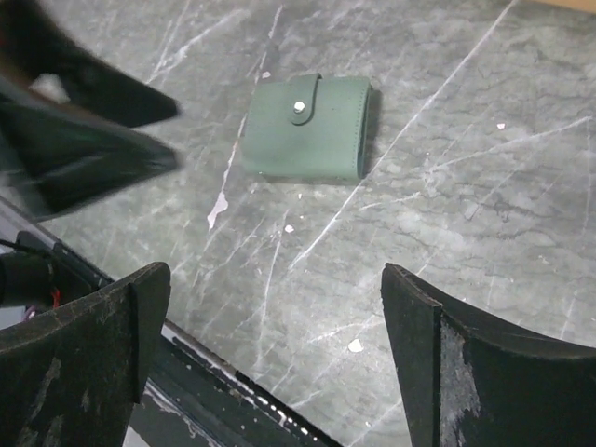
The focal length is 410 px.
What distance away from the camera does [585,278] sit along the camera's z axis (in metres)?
0.23

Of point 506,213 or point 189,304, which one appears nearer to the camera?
point 506,213

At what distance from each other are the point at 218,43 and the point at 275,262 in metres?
0.23

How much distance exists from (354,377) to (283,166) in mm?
172

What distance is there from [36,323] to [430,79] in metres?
0.28

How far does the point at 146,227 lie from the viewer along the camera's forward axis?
43.3cm

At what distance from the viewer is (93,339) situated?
90 mm

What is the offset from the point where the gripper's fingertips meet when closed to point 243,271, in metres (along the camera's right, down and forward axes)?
(-0.040, 0.025, 0.211)

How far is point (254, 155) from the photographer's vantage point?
0.34 meters

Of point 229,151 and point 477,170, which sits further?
point 229,151

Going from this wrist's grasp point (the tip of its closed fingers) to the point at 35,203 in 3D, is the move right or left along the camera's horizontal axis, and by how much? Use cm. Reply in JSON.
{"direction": "left", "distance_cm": 13.0}

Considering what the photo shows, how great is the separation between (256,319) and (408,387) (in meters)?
0.25

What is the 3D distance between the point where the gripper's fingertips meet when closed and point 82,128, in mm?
136

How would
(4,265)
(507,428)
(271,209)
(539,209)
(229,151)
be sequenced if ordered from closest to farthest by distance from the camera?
1. (507,428)
2. (539,209)
3. (271,209)
4. (229,151)
5. (4,265)

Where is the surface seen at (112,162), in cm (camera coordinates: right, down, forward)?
(-10.3, -3.4, 22.2)

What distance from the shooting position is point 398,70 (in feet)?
0.98

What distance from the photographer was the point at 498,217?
25.8cm

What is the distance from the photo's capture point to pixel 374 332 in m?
0.29

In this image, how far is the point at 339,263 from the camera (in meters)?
0.31

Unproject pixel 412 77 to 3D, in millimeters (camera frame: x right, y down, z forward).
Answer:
(83, -106, 293)

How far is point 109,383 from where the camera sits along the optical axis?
0.319 feet

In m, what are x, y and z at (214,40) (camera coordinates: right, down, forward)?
(-0.084, -0.183, 0.400)

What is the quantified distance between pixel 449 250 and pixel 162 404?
1.005 ft

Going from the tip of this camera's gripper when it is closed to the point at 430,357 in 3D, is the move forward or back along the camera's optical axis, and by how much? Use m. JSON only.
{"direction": "back", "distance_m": 0.055}

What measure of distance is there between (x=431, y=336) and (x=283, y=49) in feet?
1.05

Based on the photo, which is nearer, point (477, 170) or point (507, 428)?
point (507, 428)

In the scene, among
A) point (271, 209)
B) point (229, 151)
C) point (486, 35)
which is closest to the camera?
point (486, 35)
